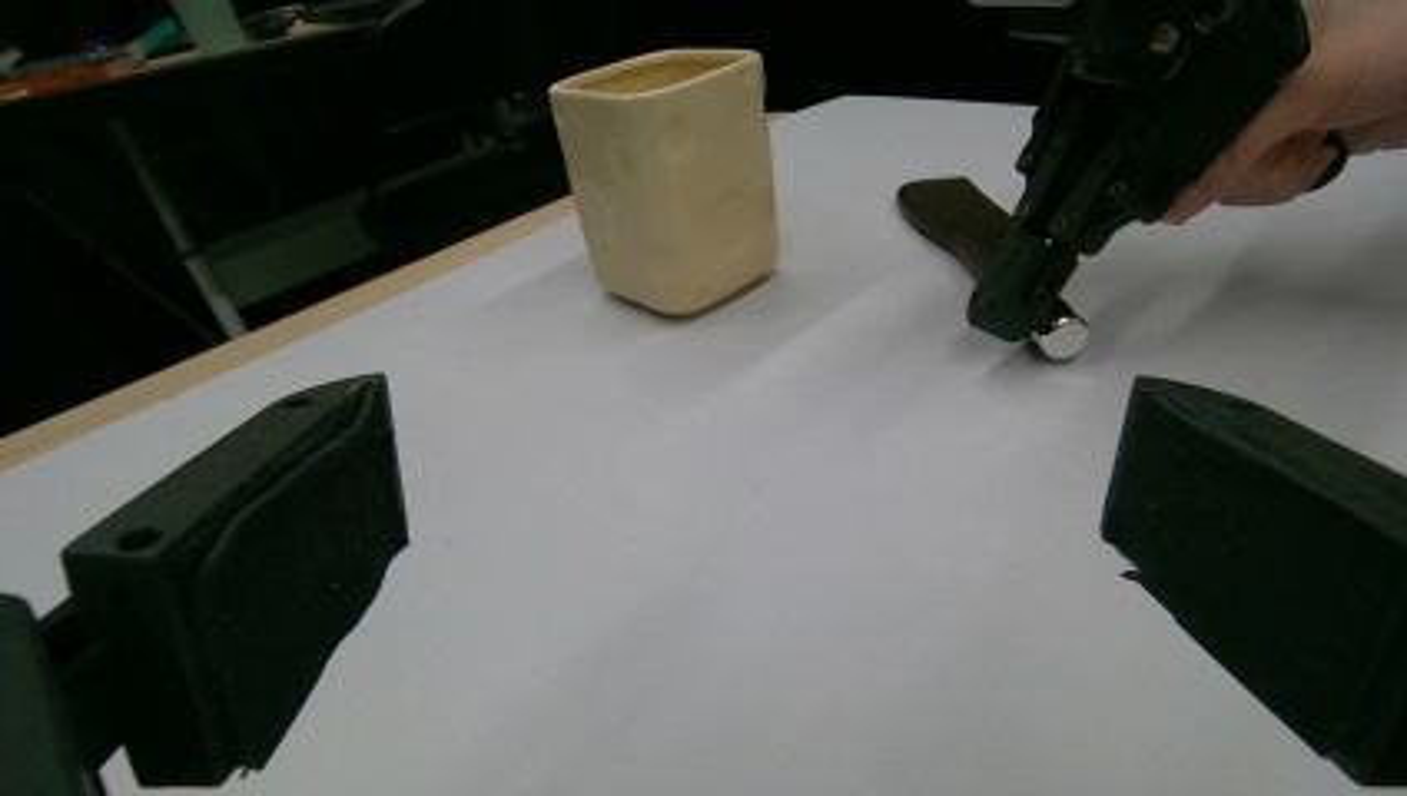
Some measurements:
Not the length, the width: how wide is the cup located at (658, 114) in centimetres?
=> Probably around 9.7 cm.
